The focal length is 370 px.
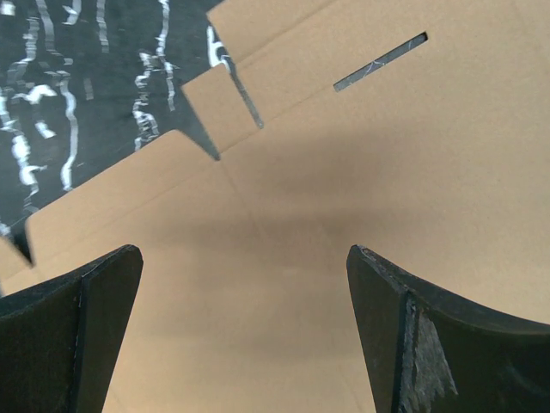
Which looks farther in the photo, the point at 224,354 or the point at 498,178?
the point at 224,354

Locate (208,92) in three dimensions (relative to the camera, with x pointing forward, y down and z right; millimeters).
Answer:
(198, -61, -36)

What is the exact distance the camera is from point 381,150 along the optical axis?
0.195 m

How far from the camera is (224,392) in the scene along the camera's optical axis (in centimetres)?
22.3

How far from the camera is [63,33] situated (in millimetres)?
200

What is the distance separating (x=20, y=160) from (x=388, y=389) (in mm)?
226

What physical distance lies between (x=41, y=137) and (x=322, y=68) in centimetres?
16.3

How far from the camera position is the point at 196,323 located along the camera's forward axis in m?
0.218

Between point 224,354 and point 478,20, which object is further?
point 224,354

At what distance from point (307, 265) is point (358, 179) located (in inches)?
2.15

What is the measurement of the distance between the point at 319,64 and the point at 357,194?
70mm

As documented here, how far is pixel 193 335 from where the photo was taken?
0.720 ft

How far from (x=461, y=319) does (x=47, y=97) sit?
0.228 m

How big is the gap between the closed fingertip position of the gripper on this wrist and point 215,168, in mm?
71

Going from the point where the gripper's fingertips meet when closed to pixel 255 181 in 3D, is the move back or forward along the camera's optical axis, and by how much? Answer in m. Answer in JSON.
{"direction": "forward", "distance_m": 0.054}

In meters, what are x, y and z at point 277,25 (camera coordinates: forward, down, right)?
(0.190, -0.092, 0.001)

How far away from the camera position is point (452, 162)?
19.3 cm

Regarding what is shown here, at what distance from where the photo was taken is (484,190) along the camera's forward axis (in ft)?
0.637

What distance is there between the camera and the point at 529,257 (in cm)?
19.7

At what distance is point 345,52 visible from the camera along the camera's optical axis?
7.48 inches

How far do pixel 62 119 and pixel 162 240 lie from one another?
0.294 feet

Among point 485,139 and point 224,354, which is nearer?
point 485,139

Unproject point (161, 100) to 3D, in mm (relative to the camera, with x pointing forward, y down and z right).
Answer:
(201, -58, -62)

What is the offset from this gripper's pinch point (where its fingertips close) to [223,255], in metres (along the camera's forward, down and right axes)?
(0.062, 0.009, -0.016)

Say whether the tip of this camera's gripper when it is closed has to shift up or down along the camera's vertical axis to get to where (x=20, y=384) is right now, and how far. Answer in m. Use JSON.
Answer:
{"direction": "down", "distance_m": 0.016}
